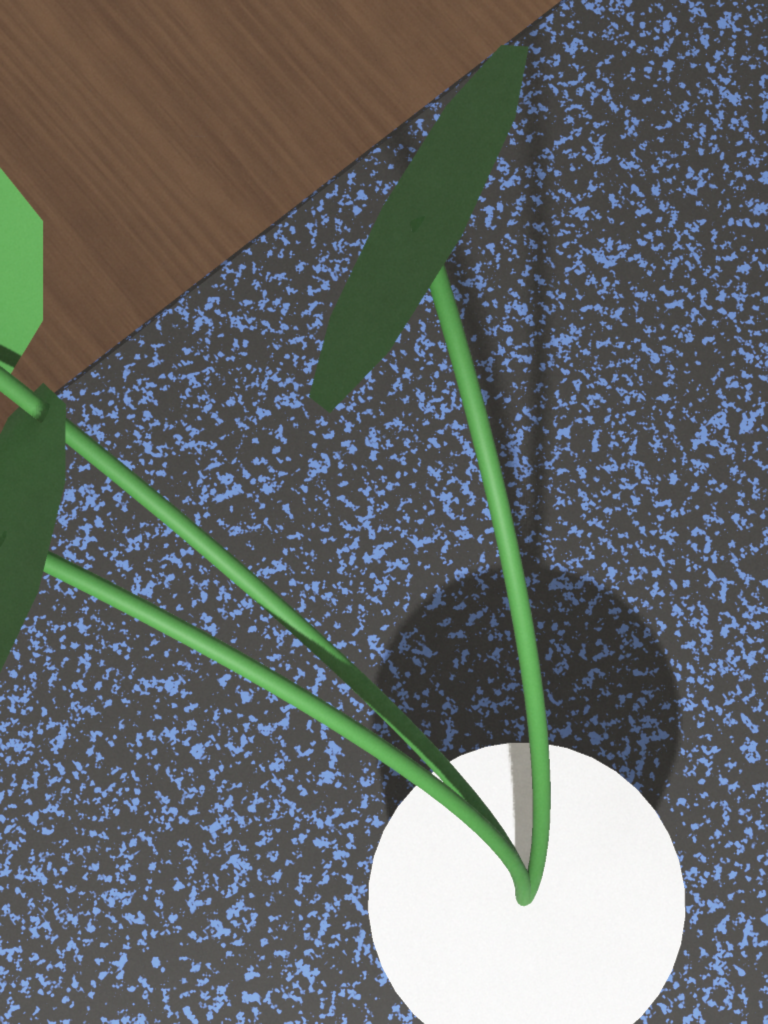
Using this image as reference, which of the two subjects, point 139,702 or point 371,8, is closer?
point 139,702

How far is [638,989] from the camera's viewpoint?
22.22 inches

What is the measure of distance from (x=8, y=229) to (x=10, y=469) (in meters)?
0.05

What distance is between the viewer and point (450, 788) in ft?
1.50

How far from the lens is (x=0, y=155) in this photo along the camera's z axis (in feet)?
4.42

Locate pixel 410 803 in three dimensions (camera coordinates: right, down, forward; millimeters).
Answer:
(7, 76, 575)

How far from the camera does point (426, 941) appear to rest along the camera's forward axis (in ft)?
1.86

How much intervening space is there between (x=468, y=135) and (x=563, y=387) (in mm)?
267

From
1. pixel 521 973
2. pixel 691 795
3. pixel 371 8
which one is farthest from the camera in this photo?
pixel 371 8

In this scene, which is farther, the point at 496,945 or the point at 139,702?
the point at 139,702

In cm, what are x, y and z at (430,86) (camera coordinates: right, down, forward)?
(2.9, -26.3, 136.3)

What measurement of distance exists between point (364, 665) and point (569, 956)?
127 millimetres

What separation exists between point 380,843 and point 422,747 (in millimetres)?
116

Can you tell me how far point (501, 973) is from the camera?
565mm

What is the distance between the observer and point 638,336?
2.250ft

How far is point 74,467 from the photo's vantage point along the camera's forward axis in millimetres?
672

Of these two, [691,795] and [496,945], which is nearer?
[496,945]

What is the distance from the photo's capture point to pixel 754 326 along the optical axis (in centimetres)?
68.7

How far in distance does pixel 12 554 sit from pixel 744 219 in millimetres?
358

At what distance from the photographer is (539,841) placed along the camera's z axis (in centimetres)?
49.8

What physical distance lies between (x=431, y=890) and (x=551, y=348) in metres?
0.19

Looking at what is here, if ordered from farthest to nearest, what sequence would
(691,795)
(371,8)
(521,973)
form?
(371,8), (691,795), (521,973)

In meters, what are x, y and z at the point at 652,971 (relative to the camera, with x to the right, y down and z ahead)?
(0.069, 0.118, 0.565)
